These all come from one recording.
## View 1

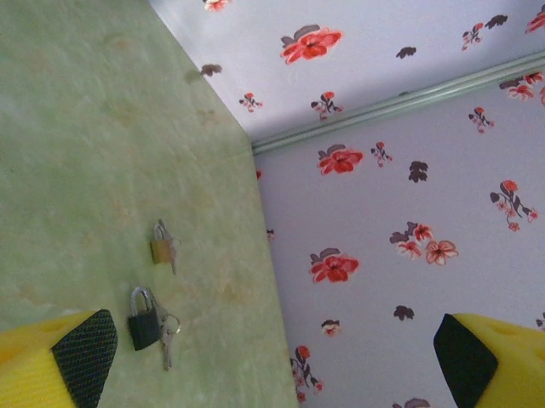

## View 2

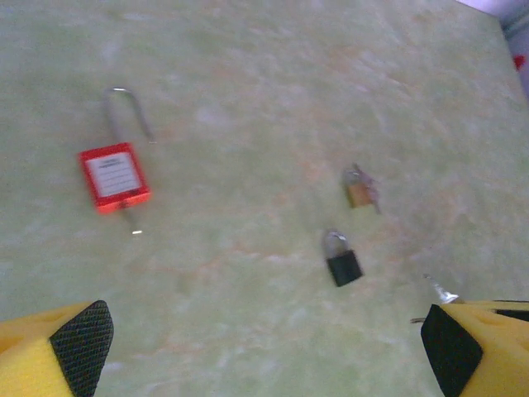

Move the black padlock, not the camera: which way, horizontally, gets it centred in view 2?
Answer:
Left
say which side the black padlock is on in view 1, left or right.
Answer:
Left
